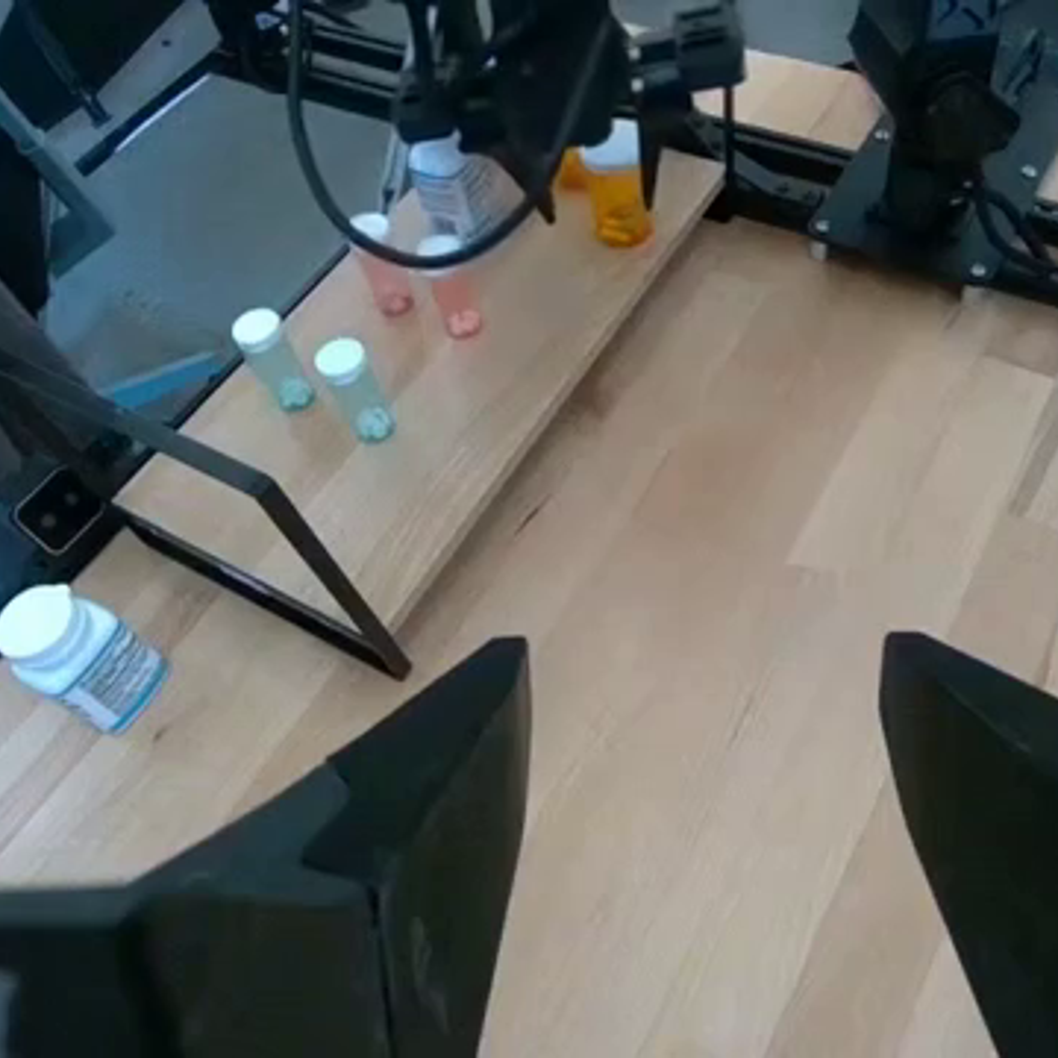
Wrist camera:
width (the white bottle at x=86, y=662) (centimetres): 4.7
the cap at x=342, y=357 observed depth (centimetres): 50.0
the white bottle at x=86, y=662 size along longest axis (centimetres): 8.9
